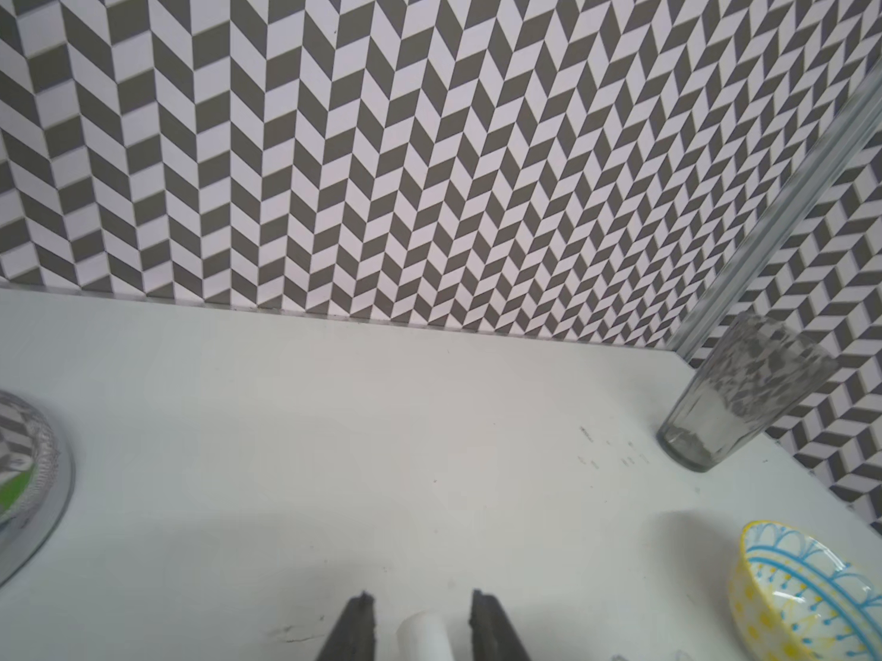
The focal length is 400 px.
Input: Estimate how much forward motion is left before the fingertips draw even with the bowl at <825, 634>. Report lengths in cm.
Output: 11.2 centimeters
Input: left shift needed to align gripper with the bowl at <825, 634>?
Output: nope
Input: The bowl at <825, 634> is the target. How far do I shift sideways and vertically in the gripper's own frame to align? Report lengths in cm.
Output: right by 29.6 centimeters; down by 18.8 centimeters
